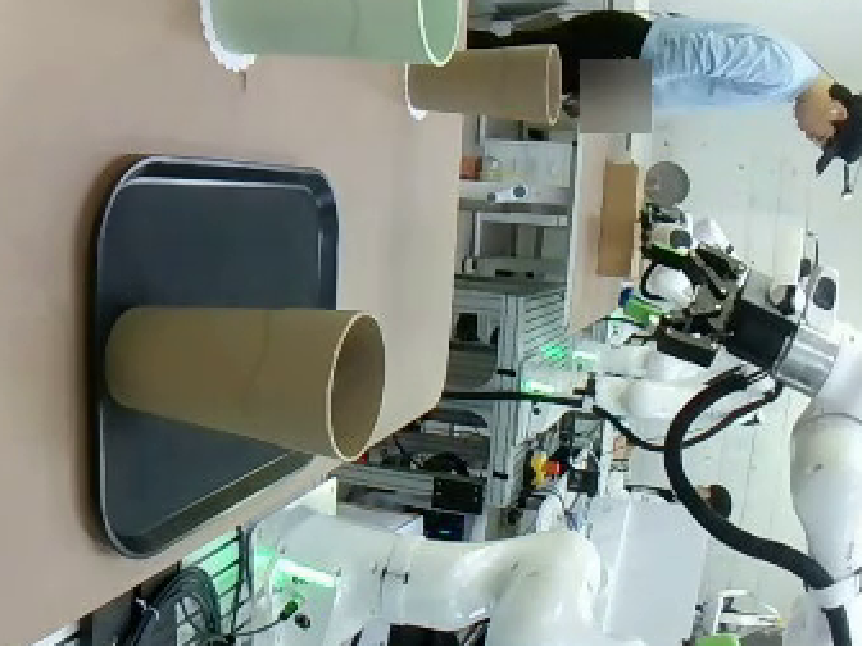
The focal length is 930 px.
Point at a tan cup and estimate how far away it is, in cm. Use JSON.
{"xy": [291, 378], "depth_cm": 49.8}
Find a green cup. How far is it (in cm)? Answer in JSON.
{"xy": [386, 6], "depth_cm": 55.2}
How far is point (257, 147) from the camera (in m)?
0.70
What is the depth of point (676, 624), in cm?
242.7
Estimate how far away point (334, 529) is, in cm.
113.2
